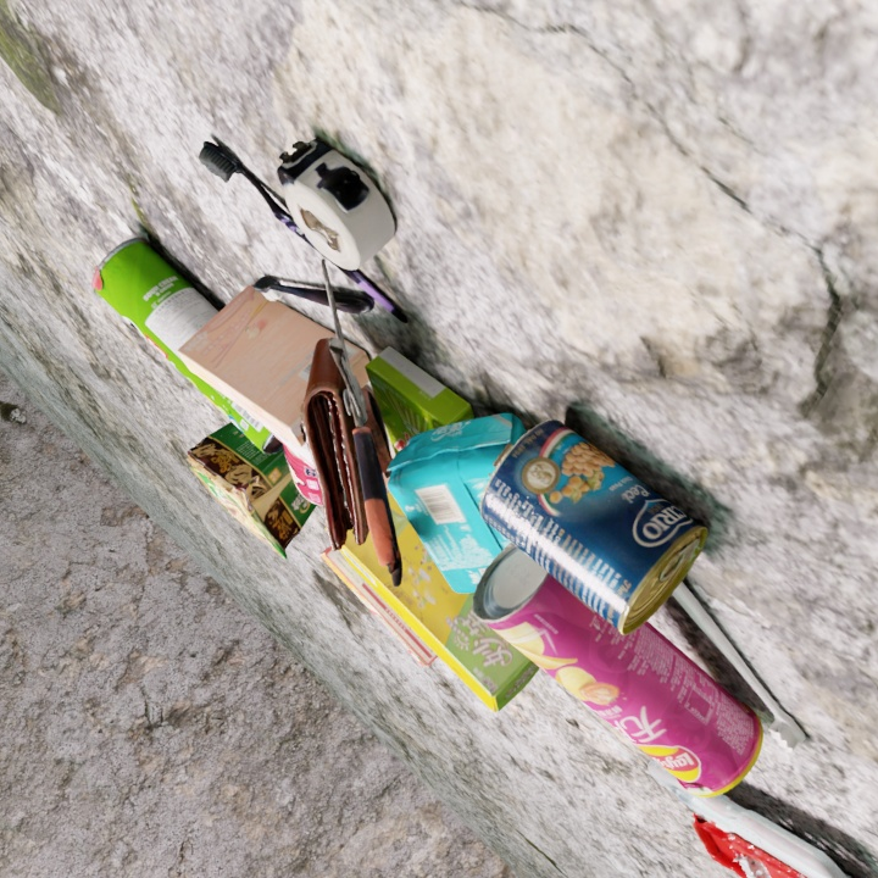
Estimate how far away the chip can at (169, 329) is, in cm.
104.0
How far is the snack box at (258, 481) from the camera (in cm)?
114.5
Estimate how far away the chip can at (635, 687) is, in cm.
72.8
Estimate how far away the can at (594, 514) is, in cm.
64.1
